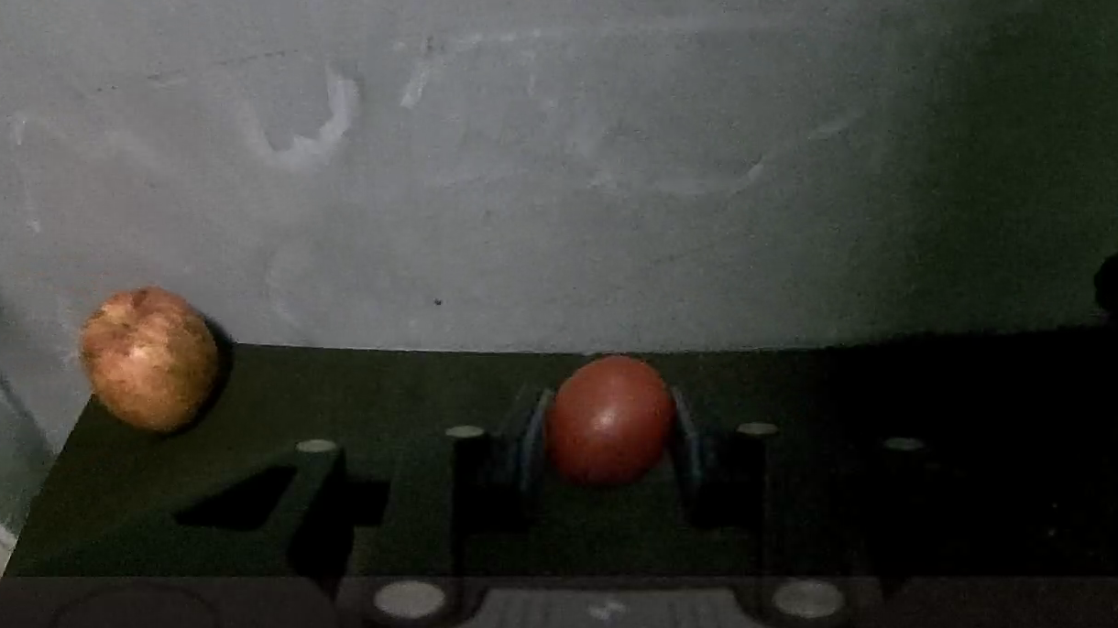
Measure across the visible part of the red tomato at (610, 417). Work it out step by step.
Actual size ≈ 2.9 cm
Edges: (610, 357), (610, 485)
Size in the image = 485 - 357 = 128 px
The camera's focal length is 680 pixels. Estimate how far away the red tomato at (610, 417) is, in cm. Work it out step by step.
Distance from the camera = focal length · actual size / size in the image = 680 · 2.9 / 128 = 15.4 cm
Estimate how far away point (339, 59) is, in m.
0.209
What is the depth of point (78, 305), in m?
0.296
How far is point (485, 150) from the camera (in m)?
0.230
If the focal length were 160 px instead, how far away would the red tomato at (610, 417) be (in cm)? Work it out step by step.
Distance from the camera = focal length · actual size / size in the image = 160 · 2.9 / 128 = 3.6 cm
